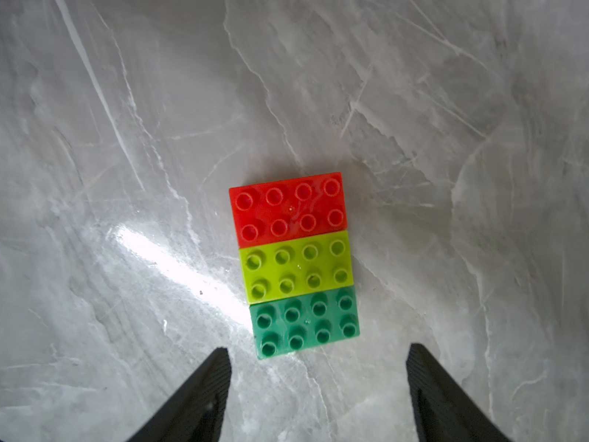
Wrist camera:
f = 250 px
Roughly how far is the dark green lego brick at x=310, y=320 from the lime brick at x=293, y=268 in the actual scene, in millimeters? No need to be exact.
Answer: 32 millimeters.
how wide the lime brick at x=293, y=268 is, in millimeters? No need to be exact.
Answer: 31 millimeters.
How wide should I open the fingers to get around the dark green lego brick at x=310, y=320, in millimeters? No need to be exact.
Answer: 31 millimeters.
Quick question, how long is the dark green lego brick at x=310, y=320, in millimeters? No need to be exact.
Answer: 63 millimeters.
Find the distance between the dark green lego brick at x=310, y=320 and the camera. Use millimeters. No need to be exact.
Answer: 150 millimeters.
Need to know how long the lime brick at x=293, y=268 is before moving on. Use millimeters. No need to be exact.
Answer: 63 millimeters.
